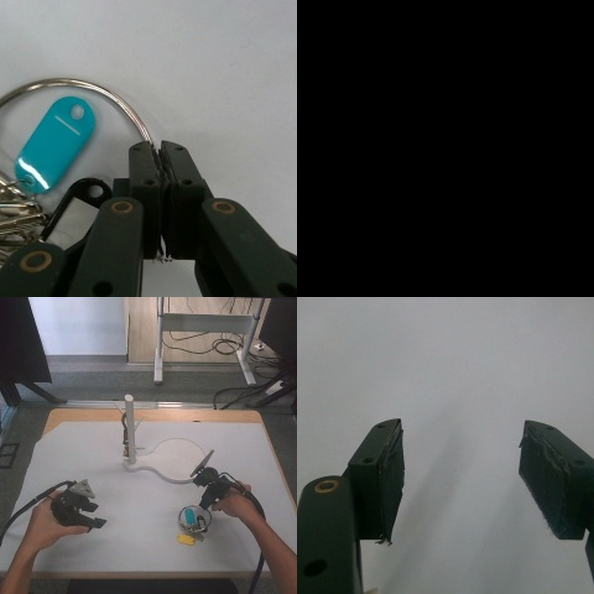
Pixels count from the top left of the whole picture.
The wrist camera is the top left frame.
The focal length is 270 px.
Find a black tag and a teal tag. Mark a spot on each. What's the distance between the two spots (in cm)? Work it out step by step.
Black tag: at (78, 200), depth ≈ 9.6 cm
Teal tag: at (56, 145), depth ≈ 11.4 cm
Gap across the image ≈ 2.4 cm
Depth gap = 11.4 − 9.6 = 1.8 cm
Distance = √(gap across the image² + depth gap²) = √(2.4² + 1.8²) = 3.0 cm
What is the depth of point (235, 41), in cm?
11.3
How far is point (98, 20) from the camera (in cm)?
11.4
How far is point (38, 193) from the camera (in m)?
0.121
